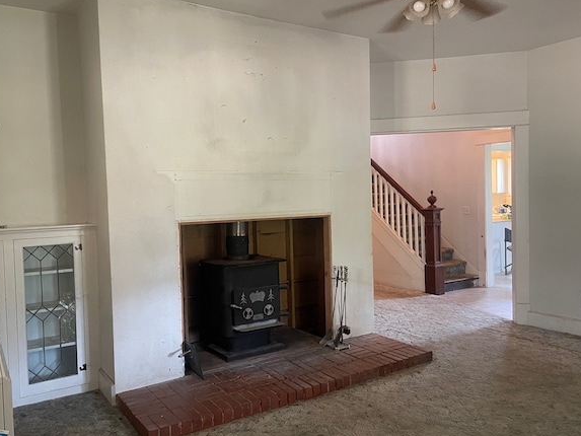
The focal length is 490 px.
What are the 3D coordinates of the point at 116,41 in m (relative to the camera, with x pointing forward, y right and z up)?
(3.09, -1.11, 1.12)

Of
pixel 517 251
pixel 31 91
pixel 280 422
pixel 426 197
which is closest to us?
pixel 280 422

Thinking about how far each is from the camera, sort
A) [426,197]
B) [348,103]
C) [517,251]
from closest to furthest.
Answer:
[348,103]
[517,251]
[426,197]

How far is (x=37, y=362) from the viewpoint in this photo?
10.5 ft

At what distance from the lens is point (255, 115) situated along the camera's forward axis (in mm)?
3646

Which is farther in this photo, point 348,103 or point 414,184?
point 414,184

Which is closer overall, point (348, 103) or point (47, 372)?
point (47, 372)

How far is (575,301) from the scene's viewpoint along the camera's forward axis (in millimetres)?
4512

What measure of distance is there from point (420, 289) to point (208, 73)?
447 centimetres

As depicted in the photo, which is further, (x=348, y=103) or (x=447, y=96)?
(x=447, y=96)

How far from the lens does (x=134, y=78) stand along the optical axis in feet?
10.3

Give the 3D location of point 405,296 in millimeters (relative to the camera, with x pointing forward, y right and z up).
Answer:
(6312, 1467, -1008)

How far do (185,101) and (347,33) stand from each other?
1601mm

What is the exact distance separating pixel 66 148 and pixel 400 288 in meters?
4.86

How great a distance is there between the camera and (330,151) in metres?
4.06

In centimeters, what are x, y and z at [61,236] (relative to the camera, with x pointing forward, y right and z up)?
(323, -153, -12)

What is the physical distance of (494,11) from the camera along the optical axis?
12.1 ft

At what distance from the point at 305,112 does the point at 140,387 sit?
236 centimetres

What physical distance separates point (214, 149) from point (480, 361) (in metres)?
2.57

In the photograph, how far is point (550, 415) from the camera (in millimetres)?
2886

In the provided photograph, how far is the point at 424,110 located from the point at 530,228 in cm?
155

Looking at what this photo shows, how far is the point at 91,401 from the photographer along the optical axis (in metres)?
3.18

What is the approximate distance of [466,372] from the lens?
355cm
